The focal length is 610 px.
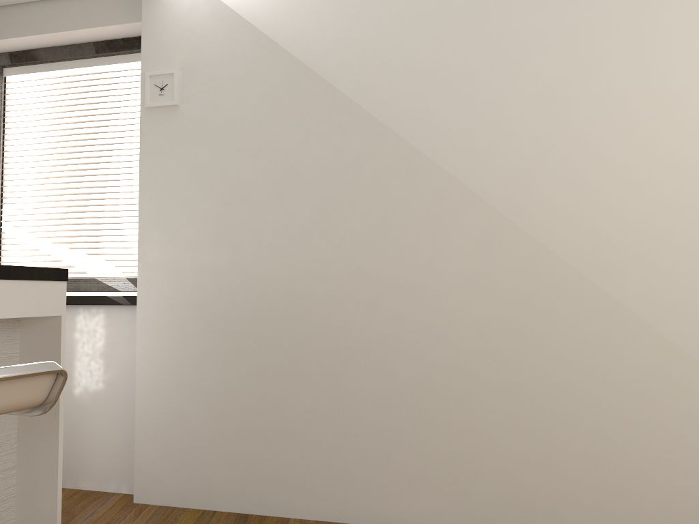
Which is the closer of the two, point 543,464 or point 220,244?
point 543,464

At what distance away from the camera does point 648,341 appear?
2439 mm

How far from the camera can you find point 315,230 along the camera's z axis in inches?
111

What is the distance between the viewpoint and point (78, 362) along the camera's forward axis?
3.22 metres

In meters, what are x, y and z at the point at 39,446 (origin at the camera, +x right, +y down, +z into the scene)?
(-1.28, 0.76, 2.50)

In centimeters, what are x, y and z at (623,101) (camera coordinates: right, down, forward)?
(114, -67, 251)

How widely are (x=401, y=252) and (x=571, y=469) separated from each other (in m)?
1.15

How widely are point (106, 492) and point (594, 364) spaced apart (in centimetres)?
247

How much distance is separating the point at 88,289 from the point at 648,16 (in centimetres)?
309

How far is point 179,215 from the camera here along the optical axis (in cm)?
299

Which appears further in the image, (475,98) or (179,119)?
(179,119)

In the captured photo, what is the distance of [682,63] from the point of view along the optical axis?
2459mm

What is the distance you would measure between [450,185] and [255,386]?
1.29 m

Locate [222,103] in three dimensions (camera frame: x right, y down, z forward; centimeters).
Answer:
(-62, -78, 297)

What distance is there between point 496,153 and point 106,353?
221 cm

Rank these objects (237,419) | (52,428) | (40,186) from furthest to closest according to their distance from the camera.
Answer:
(40,186) → (237,419) → (52,428)

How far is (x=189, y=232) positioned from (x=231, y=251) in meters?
0.24

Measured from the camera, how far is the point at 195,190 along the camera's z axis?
9.77ft

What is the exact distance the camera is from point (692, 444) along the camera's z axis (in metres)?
2.38

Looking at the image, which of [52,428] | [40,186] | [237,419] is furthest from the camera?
[40,186]

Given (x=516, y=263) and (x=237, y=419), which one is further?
(x=237, y=419)

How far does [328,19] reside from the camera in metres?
2.85

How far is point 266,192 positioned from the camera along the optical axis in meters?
2.88
